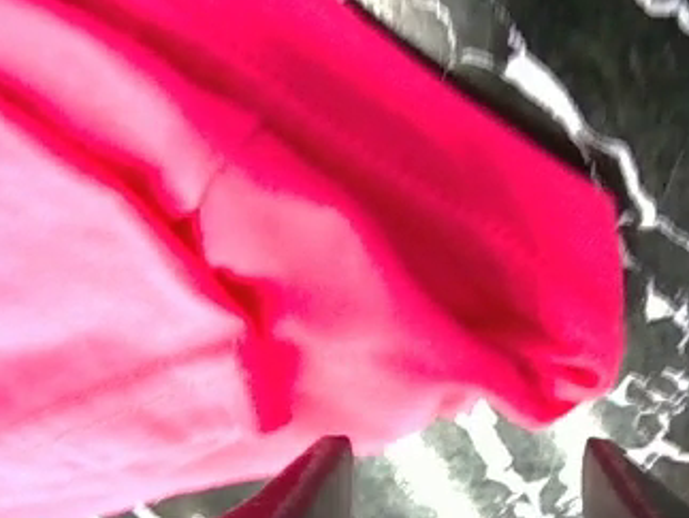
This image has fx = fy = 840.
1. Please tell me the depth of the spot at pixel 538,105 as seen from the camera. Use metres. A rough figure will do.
approximately 0.14 metres
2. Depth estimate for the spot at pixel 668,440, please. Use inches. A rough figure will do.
approximately 7 inches
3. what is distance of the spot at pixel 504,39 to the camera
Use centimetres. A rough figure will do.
approximately 13 centimetres
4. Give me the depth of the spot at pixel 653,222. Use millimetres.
approximately 146 millimetres
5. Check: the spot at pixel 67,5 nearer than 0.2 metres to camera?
yes
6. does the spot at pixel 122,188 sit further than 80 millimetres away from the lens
yes
